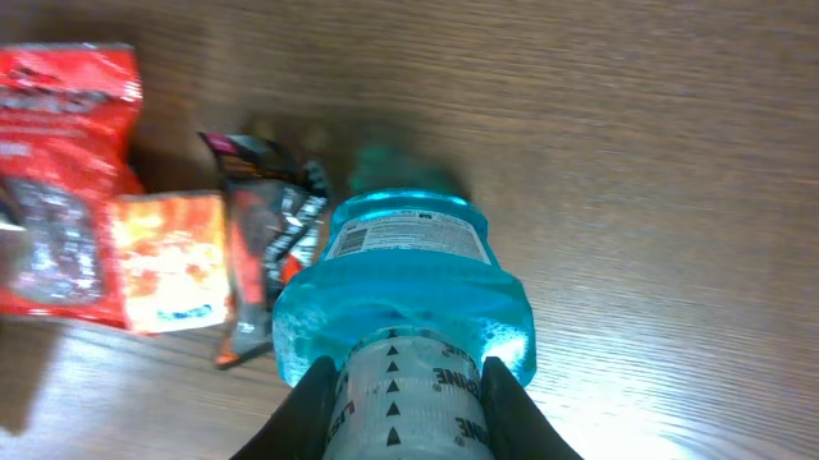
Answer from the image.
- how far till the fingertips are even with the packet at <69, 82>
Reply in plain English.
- About 5.8 inches along the axis.
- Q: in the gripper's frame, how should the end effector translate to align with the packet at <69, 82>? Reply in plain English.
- 6.8 inches left and 2.1 inches up to line up with the packet at <69, 82>.
